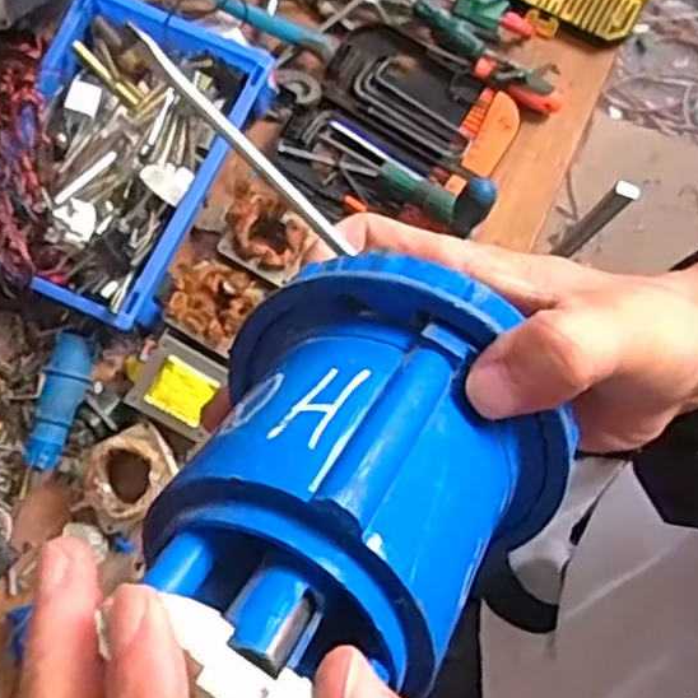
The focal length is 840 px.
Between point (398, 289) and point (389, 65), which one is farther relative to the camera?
point (389, 65)

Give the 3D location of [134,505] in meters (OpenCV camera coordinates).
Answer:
(-0.199, 0.141, 0.796)

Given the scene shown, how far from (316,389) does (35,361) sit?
28.59 inches

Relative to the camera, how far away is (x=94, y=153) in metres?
0.819

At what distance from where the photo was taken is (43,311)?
0.857 meters

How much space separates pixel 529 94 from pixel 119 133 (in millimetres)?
444

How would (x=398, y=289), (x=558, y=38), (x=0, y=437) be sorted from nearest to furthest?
(x=398, y=289) → (x=0, y=437) → (x=558, y=38)

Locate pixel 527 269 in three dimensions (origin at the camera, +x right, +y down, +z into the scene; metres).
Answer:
(0.055, -0.025, 0.256)

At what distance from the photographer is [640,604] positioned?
431 mm

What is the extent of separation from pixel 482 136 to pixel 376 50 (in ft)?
0.514

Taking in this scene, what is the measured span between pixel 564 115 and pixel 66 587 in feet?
2.875

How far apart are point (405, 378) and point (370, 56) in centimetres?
77.9

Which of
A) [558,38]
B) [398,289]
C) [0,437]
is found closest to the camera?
[398,289]

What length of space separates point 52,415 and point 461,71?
0.560 metres

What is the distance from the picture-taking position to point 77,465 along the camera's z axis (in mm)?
826

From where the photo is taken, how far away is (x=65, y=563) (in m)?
0.173

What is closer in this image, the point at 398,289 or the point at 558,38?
the point at 398,289

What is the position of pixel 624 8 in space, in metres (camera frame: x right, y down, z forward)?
(0.319, -0.396, 0.941)

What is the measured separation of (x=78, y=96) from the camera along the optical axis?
81.6 cm

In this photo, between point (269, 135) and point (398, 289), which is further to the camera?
point (269, 135)

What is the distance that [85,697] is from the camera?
16.1 centimetres

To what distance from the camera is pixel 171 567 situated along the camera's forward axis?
0.630 ft

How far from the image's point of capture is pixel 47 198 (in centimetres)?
80.9
